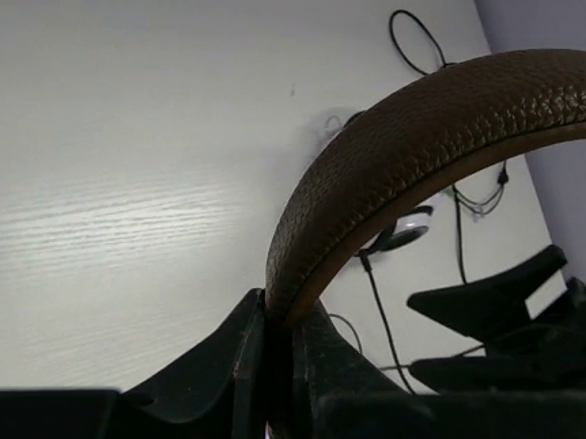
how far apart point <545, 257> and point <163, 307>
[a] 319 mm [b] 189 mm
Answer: [a] 319 mm
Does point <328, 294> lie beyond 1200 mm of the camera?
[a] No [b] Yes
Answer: [a] No
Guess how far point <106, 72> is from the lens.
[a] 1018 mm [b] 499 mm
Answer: [b] 499 mm
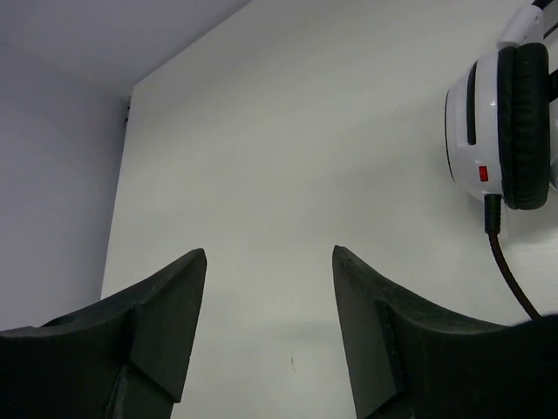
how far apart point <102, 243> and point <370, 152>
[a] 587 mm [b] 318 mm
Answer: [a] 587 mm
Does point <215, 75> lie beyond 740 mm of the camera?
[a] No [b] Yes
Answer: [a] No
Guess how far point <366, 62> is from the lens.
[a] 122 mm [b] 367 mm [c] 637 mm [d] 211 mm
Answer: [b] 367 mm
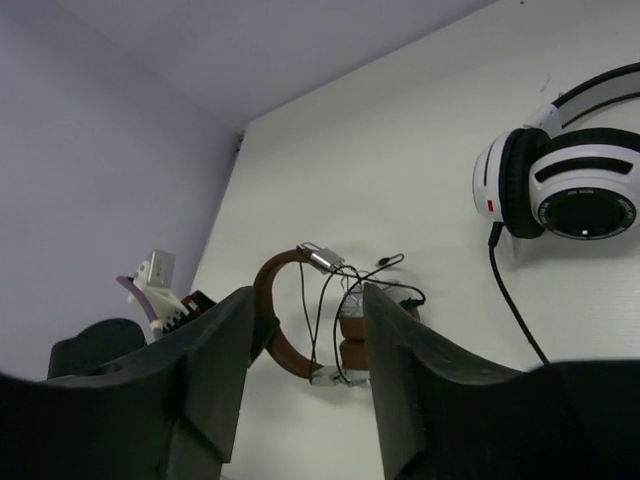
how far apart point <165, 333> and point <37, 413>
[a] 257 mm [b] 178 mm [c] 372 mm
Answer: [c] 372 mm
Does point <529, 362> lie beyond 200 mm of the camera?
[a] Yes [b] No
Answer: [a] Yes
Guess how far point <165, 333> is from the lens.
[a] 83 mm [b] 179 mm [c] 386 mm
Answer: [c] 386 mm
